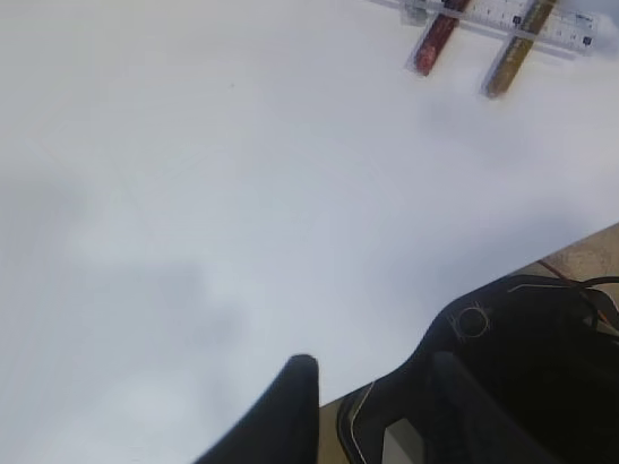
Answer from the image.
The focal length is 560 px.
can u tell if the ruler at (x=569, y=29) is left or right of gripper right
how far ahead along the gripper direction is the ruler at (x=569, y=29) roughly 31.2cm
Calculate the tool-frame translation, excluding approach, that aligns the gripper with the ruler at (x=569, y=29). 13.7cm right, 7.3cm up
